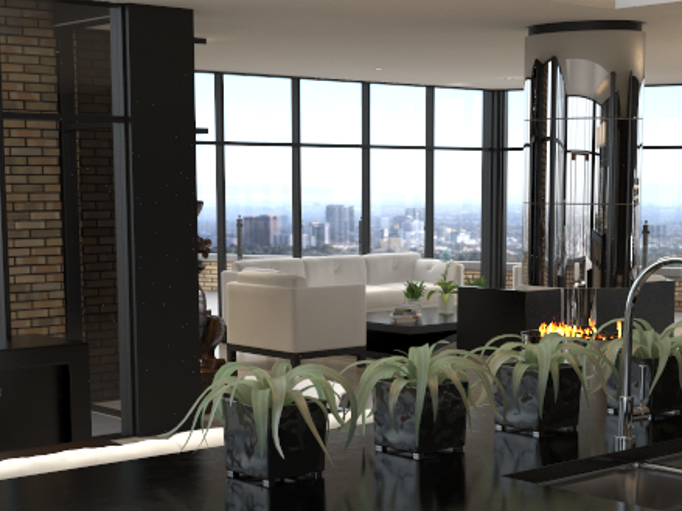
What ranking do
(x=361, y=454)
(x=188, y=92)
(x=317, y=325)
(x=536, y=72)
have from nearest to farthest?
(x=361, y=454) → (x=188, y=92) → (x=536, y=72) → (x=317, y=325)

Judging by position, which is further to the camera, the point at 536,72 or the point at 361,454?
the point at 536,72

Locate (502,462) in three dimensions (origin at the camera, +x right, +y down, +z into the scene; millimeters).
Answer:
(331, 423, 2777)

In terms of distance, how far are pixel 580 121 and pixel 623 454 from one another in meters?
6.93

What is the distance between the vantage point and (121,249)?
8835 millimetres

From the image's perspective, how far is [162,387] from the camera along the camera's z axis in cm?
895

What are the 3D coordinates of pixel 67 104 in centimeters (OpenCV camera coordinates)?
(-167, -91, 856)

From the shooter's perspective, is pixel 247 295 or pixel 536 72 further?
pixel 247 295

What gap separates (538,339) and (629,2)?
6766 mm

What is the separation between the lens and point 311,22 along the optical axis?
974 centimetres

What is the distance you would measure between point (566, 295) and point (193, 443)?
5.80 metres

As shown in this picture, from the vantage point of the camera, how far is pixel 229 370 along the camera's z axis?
2.75m

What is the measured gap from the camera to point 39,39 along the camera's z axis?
27.7ft

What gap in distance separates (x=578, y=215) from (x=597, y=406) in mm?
6291

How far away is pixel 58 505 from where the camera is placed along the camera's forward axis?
2.42 meters

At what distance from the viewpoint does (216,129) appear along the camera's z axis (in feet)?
46.3

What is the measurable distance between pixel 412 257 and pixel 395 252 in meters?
0.36

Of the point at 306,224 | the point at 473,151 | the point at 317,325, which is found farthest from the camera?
the point at 473,151

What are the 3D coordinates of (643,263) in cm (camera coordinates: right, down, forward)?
(353, 9, 1593)

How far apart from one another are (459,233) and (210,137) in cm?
371

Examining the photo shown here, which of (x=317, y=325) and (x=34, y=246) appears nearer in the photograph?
(x=34, y=246)

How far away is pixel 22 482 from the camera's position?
2.61 meters

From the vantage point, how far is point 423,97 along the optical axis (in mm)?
15948
